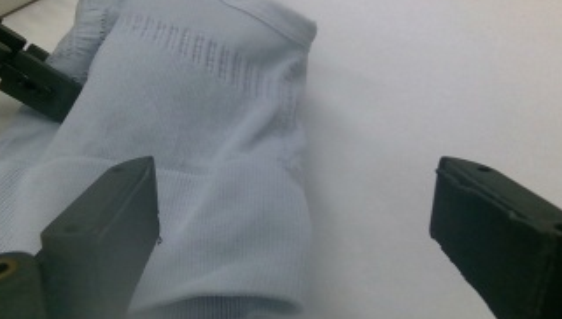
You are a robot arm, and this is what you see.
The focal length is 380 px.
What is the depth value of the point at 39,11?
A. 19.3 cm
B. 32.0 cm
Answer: B
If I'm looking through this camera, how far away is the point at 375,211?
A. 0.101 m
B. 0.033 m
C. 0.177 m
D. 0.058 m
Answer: C
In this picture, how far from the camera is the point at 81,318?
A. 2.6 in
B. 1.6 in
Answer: A
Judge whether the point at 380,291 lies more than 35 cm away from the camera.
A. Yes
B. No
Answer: B
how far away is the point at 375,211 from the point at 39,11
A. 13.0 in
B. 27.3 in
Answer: A
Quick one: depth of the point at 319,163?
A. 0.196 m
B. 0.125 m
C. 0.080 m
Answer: A
